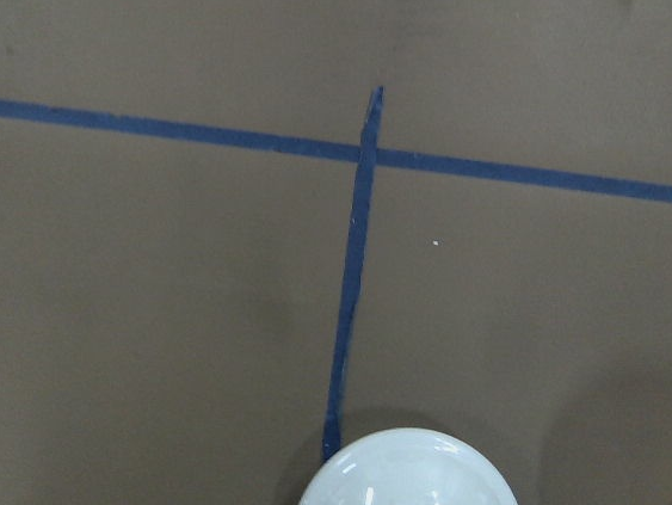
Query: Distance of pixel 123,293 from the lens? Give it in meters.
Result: It's roughly 0.282 m from the lens.
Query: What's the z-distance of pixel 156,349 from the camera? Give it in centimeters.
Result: Depth: 27.9 cm.
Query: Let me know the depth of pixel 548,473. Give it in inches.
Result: 10.9 in.
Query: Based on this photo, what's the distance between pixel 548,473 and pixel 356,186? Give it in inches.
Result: Roughly 6.9 in in a straight line.
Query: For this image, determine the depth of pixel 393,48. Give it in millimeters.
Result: I'd say 304 mm.
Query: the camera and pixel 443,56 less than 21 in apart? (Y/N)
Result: Y
